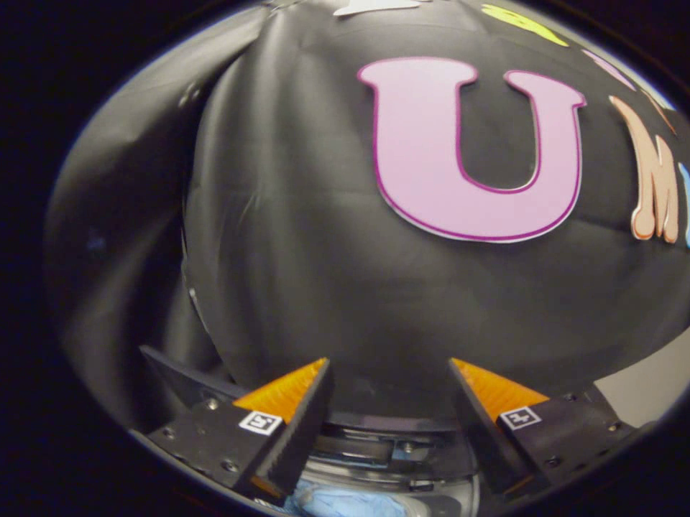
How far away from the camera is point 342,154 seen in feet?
0.87

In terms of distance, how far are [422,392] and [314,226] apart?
324mm

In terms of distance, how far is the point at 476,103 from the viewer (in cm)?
19.1

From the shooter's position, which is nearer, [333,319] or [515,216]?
[515,216]

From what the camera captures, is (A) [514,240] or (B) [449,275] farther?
(B) [449,275]

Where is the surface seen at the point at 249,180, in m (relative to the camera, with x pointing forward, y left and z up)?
(0.280, 0.131, 0.117)

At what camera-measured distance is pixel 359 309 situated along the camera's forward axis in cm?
31.8

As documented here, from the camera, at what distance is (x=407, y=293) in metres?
0.30

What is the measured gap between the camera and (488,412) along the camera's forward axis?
65 millimetres

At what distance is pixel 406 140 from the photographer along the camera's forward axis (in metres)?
0.24

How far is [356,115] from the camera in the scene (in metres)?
0.24

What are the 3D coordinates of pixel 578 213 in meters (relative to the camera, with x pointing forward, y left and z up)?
(0.183, -0.292, 0.074)

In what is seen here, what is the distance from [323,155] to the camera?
26.9cm

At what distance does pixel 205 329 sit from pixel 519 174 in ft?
1.68

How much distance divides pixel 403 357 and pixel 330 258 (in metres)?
0.20

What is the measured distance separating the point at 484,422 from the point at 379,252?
247mm
